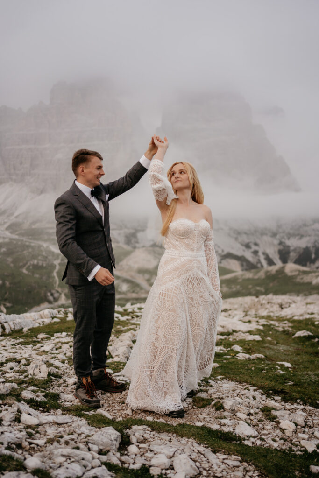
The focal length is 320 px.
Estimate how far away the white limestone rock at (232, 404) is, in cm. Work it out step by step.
Opposite edges: (223, 405), (240, 405)
True size ~ 33.1 cm
Size in the image = 240 - 223 = 17 px
Depth = focal length * true size / size in the image = 320 * 33.1 / 17 = 623.1 cm
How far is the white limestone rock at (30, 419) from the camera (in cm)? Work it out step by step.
Opposite edges: (20, 417), (39, 424)
True size ~ 27.6 cm
Size in the image = sqrt((39 - 20)**2 + (424 - 417)**2) = 20 px
Depth = focal length * true size / size in the image = 320 * 27.6 / 20 = 441.6 cm
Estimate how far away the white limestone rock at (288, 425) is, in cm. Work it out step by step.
Opposite edges: (279, 424), (295, 428)
True size ~ 28.5 cm
Size in the image = sqrt((295 - 279)**2 + (428 - 424)**2) = 16 px
Depth = focal length * true size / size in the image = 320 * 28.5 / 16 = 570.0 cm
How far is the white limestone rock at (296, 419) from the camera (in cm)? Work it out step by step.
Opposite edges: (289, 416), (304, 423)
True size ~ 30.5 cm
Size in the image = sqrt((304 - 289)**2 + (423 - 416)**2) = 17 px
Depth = focal length * true size / size in the image = 320 * 30.5 / 17 = 574.1 cm
